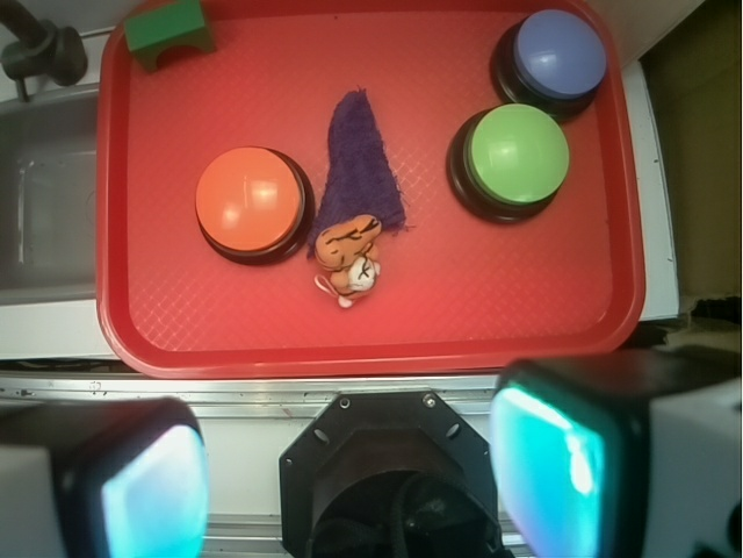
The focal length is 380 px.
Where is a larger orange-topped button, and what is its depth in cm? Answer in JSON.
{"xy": [247, 197], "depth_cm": 25.8}
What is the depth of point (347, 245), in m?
0.252
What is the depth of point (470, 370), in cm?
28.3
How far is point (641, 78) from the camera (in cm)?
31.3
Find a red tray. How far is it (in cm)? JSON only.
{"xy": [466, 290], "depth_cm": 29.1}
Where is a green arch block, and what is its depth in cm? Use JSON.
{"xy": [170, 30], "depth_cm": 27.5}
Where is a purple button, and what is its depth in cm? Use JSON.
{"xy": [561, 52], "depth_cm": 26.4}
